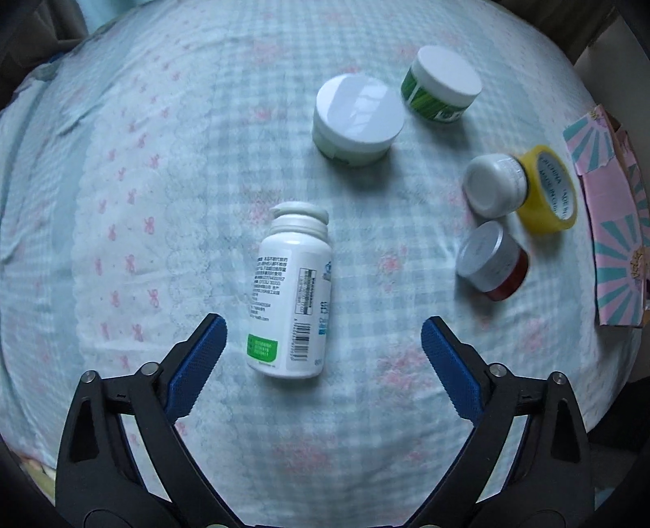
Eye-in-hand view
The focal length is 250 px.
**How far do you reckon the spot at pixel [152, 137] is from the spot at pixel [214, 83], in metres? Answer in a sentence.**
The Euclidean distance from the spot at pixel [152, 137] to the spot at pixel [214, 83] measures 0.084 m.

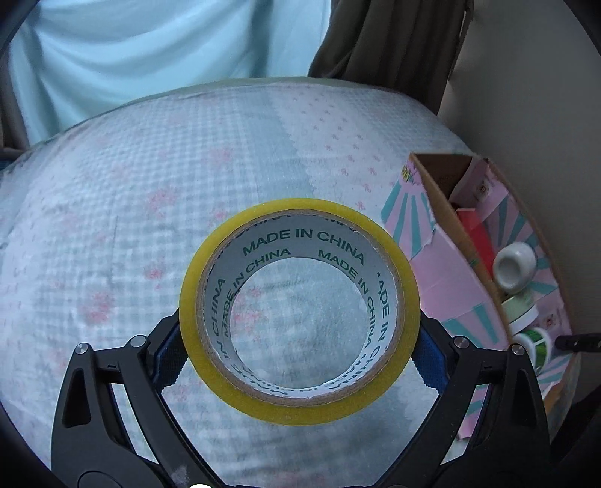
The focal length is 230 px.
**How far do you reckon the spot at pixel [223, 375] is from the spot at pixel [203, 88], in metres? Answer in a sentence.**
The Euclidean distance from the spot at pixel [223, 375] to the spot at pixel [203, 88] measures 0.581 m.

